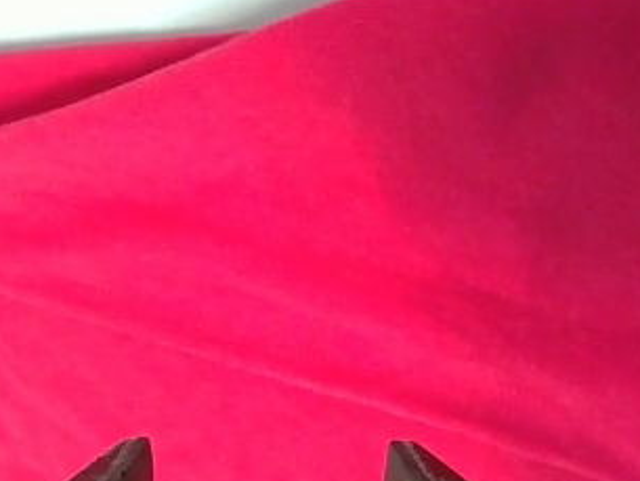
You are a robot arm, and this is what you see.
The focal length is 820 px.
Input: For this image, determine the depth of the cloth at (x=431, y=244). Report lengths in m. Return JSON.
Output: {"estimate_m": 0.202}
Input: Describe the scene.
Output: A bright pinkish-red piece of fabric fills most of the view, with soft folds and a shadow over its right side. A pale surface shows at the top left, and two dark gripper fingertips poke in at the bottom edge.
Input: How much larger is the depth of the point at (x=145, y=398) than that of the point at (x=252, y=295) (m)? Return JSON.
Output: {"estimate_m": 0.052}
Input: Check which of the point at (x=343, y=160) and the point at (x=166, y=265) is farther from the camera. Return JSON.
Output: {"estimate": "point at (x=166, y=265)"}
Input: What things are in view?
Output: Pinkish-red fabric, a pale surface, two gripper fingertips
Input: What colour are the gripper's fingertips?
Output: Dark grey
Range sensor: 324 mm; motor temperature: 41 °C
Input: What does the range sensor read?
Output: 324 mm
